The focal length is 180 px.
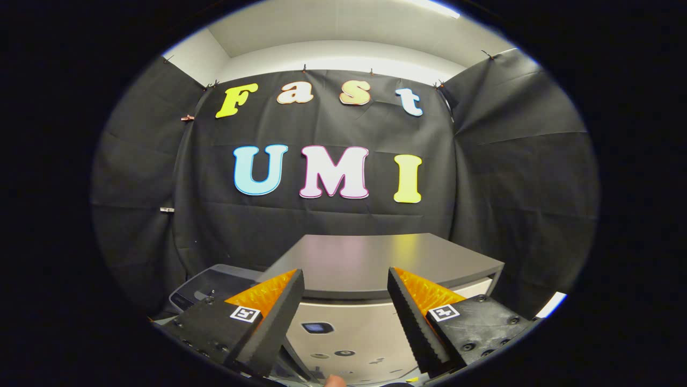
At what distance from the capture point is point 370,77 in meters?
0.781

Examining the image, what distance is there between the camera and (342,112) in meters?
0.761

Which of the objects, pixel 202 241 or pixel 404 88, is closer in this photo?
pixel 202 241

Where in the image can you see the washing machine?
(349, 334)

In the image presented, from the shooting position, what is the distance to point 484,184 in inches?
28.06

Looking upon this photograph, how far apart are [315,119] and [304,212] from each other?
50.4 centimetres

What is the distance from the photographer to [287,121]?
73.2 centimetres

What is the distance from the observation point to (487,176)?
2.275 feet

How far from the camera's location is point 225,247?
687 mm

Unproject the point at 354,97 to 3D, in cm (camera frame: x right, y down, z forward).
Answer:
(3.8, -61.5, 76.6)

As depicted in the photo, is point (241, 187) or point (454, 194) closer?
point (241, 187)

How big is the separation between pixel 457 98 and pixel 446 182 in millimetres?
692

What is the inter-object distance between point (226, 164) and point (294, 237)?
1.726 feet

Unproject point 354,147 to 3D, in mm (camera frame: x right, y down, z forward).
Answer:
(34, -282, 770)

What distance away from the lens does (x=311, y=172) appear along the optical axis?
74.9 cm

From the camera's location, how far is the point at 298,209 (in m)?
0.745

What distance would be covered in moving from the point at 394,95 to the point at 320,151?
0.567 m
